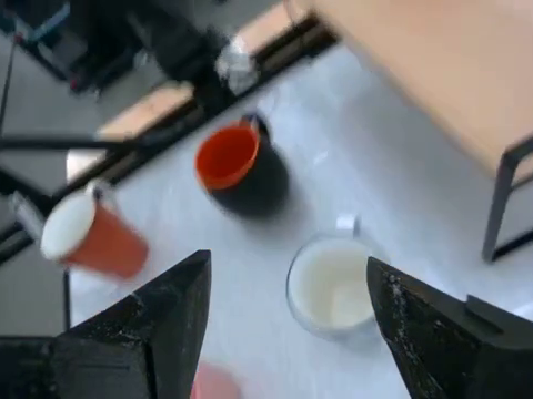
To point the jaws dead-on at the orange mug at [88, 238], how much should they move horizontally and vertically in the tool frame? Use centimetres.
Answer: left by 20.7 / down by 14.0
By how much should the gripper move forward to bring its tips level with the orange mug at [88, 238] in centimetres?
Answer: 29.7
